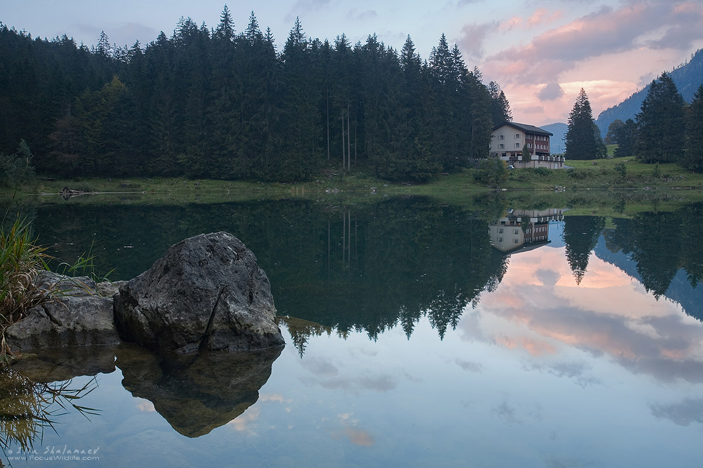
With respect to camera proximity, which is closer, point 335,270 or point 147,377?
point 147,377

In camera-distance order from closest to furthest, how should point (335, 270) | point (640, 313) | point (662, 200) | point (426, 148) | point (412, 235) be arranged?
point (640, 313) < point (335, 270) < point (412, 235) < point (662, 200) < point (426, 148)

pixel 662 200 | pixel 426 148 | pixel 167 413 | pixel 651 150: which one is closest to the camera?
pixel 167 413

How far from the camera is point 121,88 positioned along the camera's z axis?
6856 cm

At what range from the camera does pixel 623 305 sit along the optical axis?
9.78 m

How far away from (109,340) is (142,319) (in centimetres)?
73

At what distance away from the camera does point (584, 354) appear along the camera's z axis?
7.06 metres

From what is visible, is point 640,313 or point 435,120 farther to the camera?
point 435,120

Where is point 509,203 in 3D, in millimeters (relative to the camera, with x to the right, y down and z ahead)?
(12744, -2483, 39281)

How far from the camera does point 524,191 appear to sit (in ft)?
190

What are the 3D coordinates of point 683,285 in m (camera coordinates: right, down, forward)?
(7.46, 1.16, 10.92)

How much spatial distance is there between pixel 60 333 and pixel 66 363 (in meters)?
0.80

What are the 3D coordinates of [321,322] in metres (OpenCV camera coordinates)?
(-0.54, 1.61, 8.81)

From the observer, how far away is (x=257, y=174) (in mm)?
57406

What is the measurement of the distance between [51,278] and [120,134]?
198 feet

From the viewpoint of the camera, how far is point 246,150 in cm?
5778

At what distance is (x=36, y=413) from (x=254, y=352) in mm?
2837

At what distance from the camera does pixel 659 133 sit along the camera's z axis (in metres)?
70.3

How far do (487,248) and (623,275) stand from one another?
493cm

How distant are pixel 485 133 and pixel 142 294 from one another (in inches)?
2594

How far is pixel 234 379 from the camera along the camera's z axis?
6.21 m

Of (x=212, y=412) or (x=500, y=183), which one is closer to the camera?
(x=212, y=412)

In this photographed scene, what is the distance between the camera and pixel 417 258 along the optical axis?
15.0m
